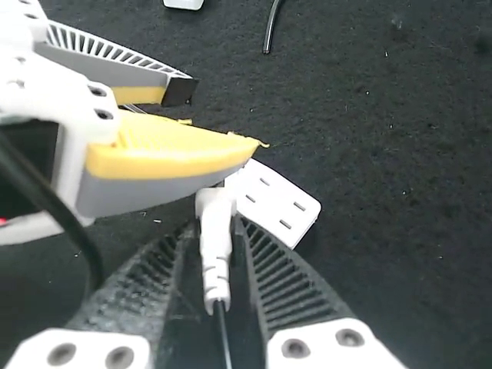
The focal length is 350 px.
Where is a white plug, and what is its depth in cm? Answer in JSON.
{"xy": [214, 203], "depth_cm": 12.8}
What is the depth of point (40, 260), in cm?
18.3
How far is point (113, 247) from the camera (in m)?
0.184
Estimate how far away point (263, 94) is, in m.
0.229
